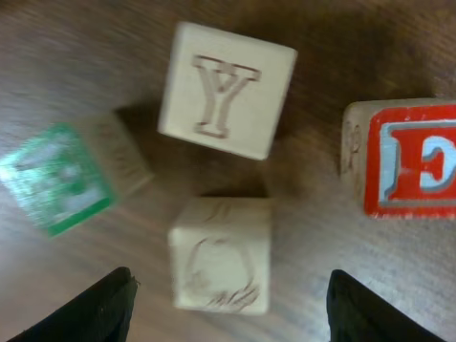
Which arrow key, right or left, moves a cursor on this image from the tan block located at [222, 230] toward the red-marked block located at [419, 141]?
right
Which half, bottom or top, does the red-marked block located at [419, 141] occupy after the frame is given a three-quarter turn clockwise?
top
